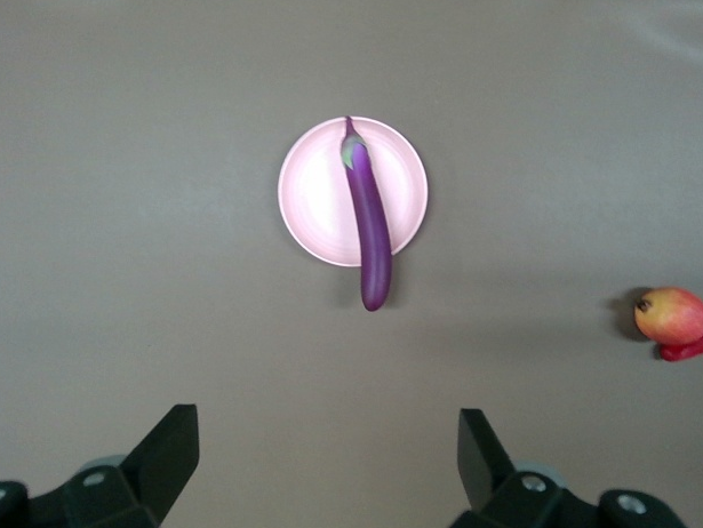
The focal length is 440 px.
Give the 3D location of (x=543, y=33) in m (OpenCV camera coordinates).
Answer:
(0.258, -0.309, 0.588)

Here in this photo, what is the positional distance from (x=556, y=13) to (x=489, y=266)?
13.80 inches

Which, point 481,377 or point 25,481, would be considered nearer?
point 481,377

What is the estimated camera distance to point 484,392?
630 millimetres

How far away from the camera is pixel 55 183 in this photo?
635mm

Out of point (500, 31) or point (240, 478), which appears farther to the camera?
point (240, 478)

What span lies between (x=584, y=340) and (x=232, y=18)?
662 mm

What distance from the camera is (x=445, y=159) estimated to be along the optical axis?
607mm

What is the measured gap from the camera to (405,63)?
600 millimetres

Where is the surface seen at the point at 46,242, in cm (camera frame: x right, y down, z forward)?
(-44.3, -3.1, 64.3)

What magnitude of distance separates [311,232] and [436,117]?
9.13 inches

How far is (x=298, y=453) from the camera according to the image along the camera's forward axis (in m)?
0.649

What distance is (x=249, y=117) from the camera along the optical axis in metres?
0.616

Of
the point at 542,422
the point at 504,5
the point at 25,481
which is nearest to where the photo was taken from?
the point at 504,5

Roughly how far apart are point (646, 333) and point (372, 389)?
0.377 meters

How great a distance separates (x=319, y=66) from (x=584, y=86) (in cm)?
36.0

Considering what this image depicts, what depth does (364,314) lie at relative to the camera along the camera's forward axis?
2.065 ft

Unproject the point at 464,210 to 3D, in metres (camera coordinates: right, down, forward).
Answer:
(0.156, -0.073, 0.611)

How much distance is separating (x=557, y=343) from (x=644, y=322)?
11.1 cm

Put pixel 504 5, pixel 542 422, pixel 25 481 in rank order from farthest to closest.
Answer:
pixel 25 481
pixel 542 422
pixel 504 5

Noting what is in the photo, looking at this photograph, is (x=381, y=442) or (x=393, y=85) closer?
(x=393, y=85)

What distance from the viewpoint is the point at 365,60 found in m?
0.602

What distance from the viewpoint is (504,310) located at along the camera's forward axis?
61.9cm
